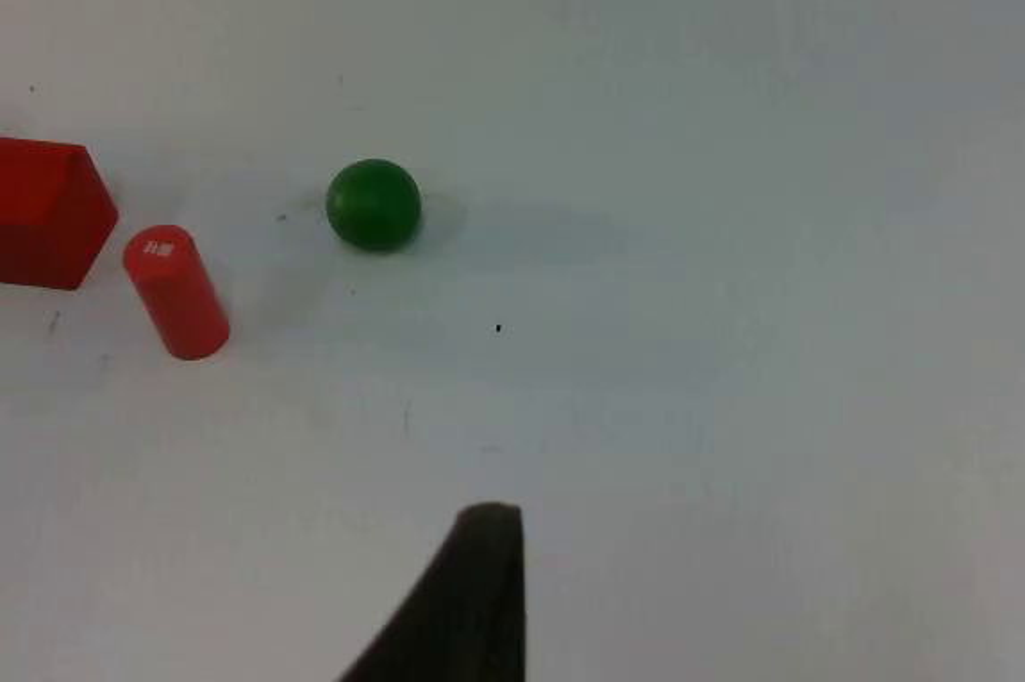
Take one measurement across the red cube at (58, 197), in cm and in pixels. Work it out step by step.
True size ≈ 6.7 cm
Endpoints: (58, 143), (58, 288)
Apparent size = 288 − 143 = 145 px
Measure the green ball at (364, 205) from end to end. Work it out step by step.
True size ≈ 4.3 cm
Endpoints: (325, 205), (420, 205)
Apparent size = 420 − 325 = 95 px
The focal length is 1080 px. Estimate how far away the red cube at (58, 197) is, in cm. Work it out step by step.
Distance from the camera = focal length × true size / apparent size = 1080 × 6.7 / 145 = 49.9 cm
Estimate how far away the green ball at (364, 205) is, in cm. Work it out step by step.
Distance from the camera = focal length × true size / apparent size = 1080 × 4.3 / 95 = 48.9 cm
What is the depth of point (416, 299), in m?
0.505
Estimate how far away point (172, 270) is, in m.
0.443
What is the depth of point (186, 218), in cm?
54.2
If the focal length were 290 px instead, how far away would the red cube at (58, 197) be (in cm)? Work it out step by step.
Distance from the camera = focal length × true size / apparent size = 290 × 6.7 / 145 = 13.4 cm
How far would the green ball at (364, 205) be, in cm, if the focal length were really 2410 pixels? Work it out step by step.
Distance from the camera = focal length × true size / apparent size = 2410 × 4.3 / 95 = 109.1 cm
